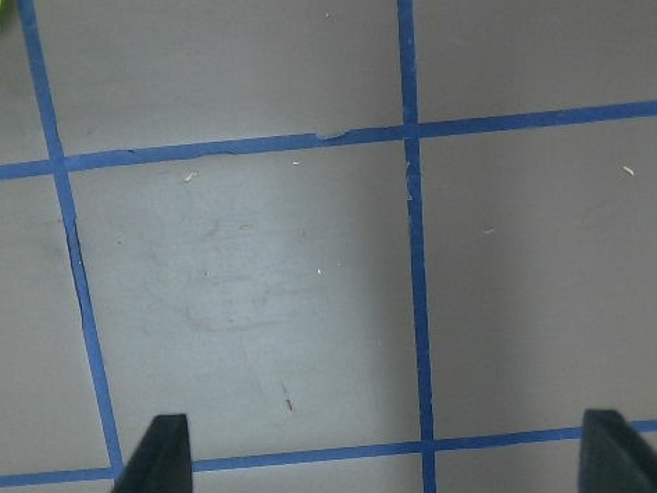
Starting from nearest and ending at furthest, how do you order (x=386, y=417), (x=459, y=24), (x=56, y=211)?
(x=459, y=24)
(x=56, y=211)
(x=386, y=417)

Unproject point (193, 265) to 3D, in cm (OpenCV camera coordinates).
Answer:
(-9.6, 1.4, 46.3)

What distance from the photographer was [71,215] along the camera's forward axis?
0.454 meters

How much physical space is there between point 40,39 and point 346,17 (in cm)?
19.8

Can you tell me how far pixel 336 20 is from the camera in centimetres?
42.3

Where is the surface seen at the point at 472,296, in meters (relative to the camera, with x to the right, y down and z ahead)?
(0.104, 0.036, 0.468)

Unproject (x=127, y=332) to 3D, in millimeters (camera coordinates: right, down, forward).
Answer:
(-147, 63, 474)

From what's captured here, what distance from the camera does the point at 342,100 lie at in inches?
17.13

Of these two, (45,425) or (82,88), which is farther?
(45,425)

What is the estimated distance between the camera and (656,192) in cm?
44.9

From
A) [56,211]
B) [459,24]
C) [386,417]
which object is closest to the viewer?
[459,24]

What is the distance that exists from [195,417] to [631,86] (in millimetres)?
388

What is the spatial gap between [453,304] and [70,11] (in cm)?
32.4

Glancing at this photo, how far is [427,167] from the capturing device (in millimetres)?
445

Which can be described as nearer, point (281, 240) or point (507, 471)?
point (281, 240)

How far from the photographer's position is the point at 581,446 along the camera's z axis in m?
0.144

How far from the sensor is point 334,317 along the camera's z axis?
47.2 cm

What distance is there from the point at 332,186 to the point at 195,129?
0.100 m

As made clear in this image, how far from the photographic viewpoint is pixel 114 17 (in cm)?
42.3

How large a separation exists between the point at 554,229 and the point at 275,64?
0.732 feet

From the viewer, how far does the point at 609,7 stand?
421 mm

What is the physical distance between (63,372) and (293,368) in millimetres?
171

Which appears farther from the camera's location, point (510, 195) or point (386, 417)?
point (386, 417)
